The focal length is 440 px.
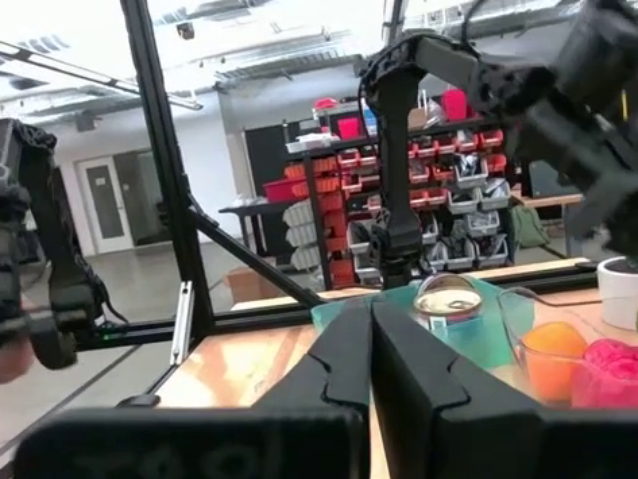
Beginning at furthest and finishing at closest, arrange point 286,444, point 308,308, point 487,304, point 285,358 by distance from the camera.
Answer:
1. point 308,308
2. point 285,358
3. point 487,304
4. point 286,444

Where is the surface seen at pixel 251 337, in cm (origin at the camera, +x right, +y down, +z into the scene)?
(-11.6, 17.0, 76.0)

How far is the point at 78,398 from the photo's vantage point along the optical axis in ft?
8.259

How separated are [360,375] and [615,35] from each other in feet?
1.205

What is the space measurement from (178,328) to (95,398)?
2.153 metres

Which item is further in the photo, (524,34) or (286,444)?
(524,34)

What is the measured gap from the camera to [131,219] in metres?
5.150

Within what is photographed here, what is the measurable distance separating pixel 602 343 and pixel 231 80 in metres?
5.154

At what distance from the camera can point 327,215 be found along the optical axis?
2732 mm

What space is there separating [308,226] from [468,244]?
3.408 ft

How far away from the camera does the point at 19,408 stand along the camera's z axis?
2524mm

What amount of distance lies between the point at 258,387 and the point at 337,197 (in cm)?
214.3

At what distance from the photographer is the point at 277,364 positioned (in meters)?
0.630

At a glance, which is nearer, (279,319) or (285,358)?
(285,358)

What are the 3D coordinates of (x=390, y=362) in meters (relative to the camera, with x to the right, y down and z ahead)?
(0.013, 0.023, 0.081)

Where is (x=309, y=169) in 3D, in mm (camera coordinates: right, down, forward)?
(-55, -422, 2654)

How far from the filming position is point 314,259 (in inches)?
114.42

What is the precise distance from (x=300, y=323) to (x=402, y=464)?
0.710m

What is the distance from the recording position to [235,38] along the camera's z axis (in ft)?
15.313

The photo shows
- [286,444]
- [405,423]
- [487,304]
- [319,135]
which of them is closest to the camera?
[286,444]

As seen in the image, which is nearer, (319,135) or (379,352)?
(379,352)

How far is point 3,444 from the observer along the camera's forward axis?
84.54 inches

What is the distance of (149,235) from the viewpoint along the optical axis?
5.156 meters
